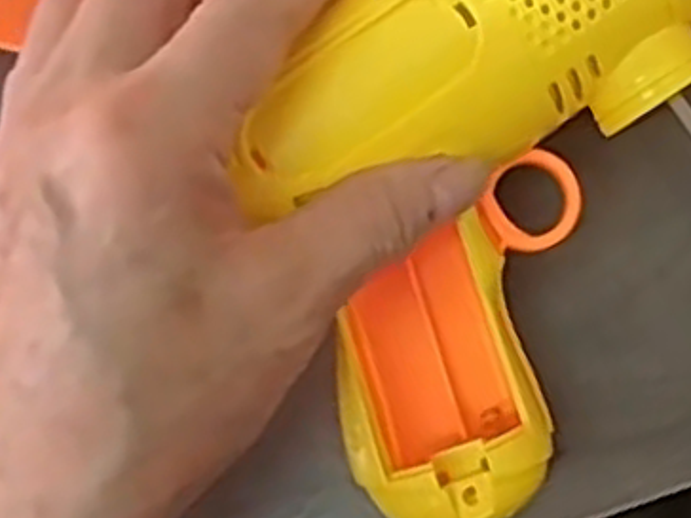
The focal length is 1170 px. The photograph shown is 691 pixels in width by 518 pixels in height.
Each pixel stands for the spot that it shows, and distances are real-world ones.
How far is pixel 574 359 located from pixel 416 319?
4.5 centimetres

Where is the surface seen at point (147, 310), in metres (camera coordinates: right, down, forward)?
(-0.033, 0.008, 0.209)

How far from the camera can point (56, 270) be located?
211 millimetres

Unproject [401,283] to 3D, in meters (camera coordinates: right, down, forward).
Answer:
(0.014, 0.006, 0.285)

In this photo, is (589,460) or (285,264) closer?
(285,264)

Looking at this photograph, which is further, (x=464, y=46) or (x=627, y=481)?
(x=627, y=481)

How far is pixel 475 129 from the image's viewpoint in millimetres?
253

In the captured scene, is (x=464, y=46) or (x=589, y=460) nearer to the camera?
(x=464, y=46)

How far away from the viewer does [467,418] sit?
0.923 ft

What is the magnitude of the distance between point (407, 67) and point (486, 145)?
1.01 inches

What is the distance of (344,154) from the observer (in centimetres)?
24.9

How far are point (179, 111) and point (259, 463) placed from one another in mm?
119

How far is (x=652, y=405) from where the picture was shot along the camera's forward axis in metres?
0.29

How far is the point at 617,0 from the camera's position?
24.6 centimetres

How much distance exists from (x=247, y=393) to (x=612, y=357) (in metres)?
0.12

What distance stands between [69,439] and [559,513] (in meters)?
0.13

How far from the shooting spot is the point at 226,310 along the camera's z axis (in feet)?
0.71

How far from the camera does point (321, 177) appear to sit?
0.25m

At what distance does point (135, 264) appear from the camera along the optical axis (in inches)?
8.21

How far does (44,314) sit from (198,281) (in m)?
0.03

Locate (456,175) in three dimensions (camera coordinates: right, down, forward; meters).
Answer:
(0.024, -0.018, 0.250)
